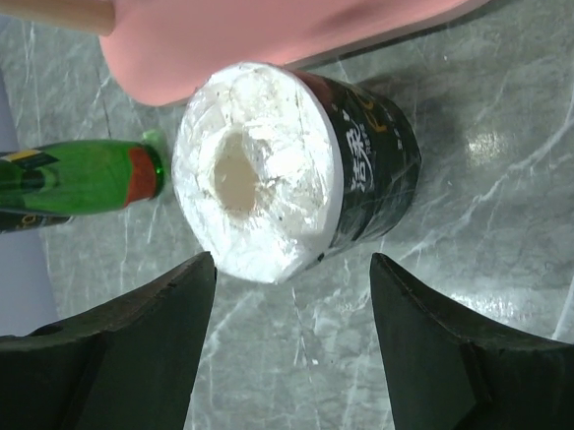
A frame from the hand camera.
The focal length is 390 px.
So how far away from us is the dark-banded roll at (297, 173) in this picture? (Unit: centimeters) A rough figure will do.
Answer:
Maybe 16 centimeters.
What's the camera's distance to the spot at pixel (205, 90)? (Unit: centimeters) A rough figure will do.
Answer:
Estimated at 18 centimeters.
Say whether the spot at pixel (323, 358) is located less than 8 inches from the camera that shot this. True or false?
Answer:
False.
